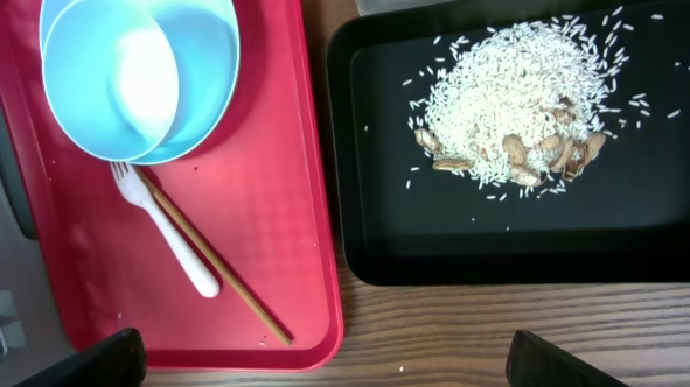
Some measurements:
lateral correction for the black tray at (611, 232) (millimetres):
205 to the right
the red tray at (244, 185) lateral side:
left
the white fork left-right relation to gripper:
left
